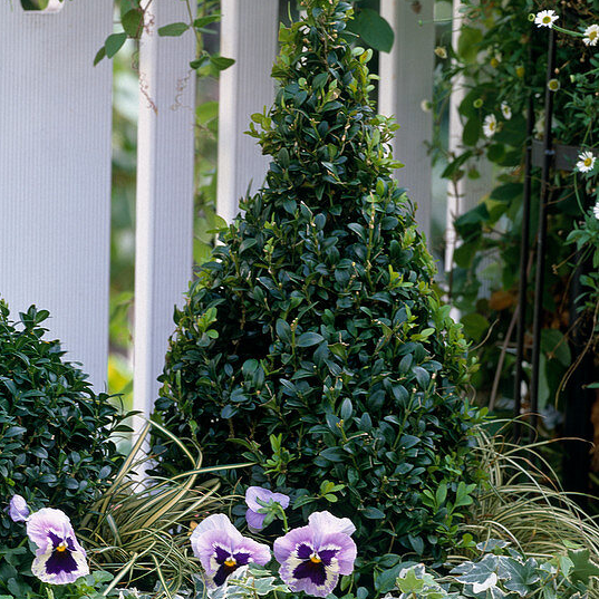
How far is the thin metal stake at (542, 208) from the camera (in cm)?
348.3
